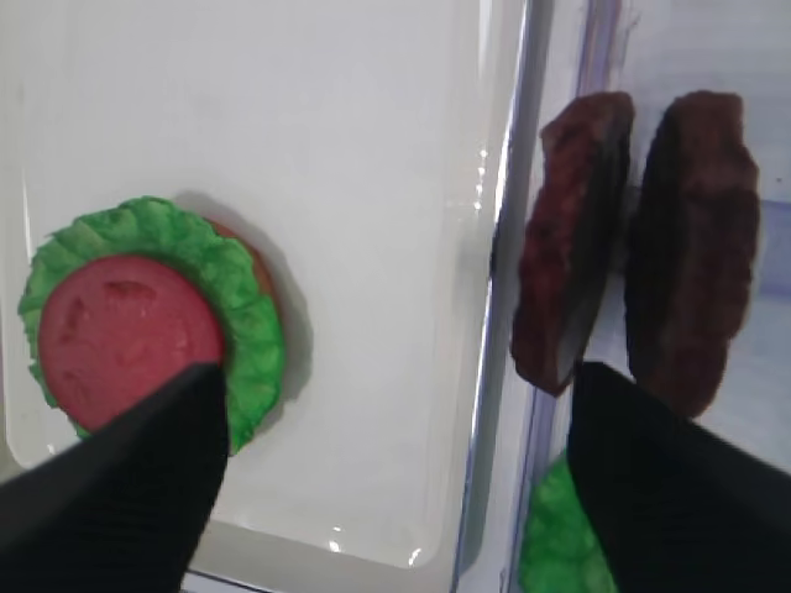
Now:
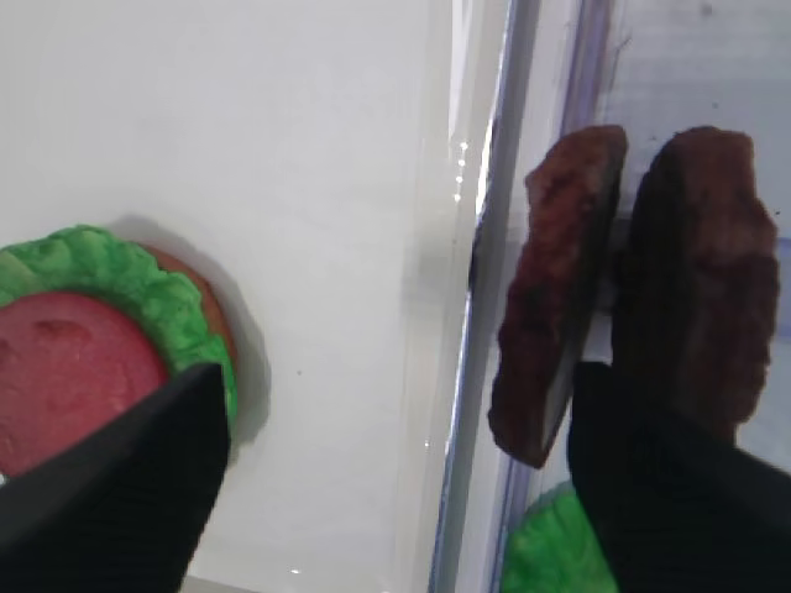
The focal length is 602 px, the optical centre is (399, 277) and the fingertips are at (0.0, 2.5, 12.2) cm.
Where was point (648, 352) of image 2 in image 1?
[652, 291]
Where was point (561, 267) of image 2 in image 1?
[571, 204]
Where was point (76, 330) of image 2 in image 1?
[142, 290]
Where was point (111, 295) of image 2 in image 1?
[173, 260]
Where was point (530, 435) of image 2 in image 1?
[547, 356]
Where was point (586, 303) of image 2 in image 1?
[597, 254]
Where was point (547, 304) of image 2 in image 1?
[558, 235]
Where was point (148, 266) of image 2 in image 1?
[206, 232]
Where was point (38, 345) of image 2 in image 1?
[109, 303]
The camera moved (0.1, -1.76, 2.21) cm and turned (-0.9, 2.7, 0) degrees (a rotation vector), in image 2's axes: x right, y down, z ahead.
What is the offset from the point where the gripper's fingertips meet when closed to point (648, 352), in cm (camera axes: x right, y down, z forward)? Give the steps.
Same point in image 1: (652, 291)
Lens distortion: small
Without the rotation = (652, 291) rotated by (0.9, -2.7, 0) degrees = (619, 281)
Parallax in y = 281 - 352 = -71 px
Pixels from centre = 281 - 277 = 4 px
Depth = (focal length * move down - pixels from centre * move ahead) / parallax = (602 * (-1.76) - 4 * 2.21) / (-71) = (-1059.52 - 8.84) / (-71) = -1068.36 / (-71) = 15.0 cm
Right of the camera = (x - centre x) * depth / focal length = (648 - 399) * 15.0 / 602 = 6.2 cm
Down from the camera = (y - centre y) * depth / focal length = (352 - 277) * 15.0 / 602 = 1.9 cm
Offset = (right, down, depth) - fingertips = (6.2, 1.9, 15.0) - (0.0, 2.5, 12.2) = (6.2, -0.6, 2.8) cm
Between the fingers? no
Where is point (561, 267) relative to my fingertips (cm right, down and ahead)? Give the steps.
Same point in image 1: (571, 204)
Lens distortion: small
Without the rotation = (571, 204) rotated by (0.9, -2.7, 0) degrees = (541, 195)
Parallax in y = 195 - 267 = -72 px
Pixels from centre = 195 - 277 = -82 px
Depth = (focal length * move down - pixels from centre * move ahead) / parallax = (602 * (-1.76) - (-82) * 2.21) / (-72) = (-1059.52 - (-181.22)) / (-72) = -878.3 / (-72) = 12.2 cm
Right of the camera = (x - centre x) * depth / focal length = (561 - 399) * 12.2 / 602 = 3.3 cm
Down from the camera = (y - centre y) * depth / focal length = (267 - 277) * 12.2 / 602 = -0.2 cm
Offset = (right, down, depth) - fingertips = (3.3, -0.2, 12.2) - (0.0, 2.5, 12.2) = (3.3, -2.7, 0.0) cm
Between the fingers? no
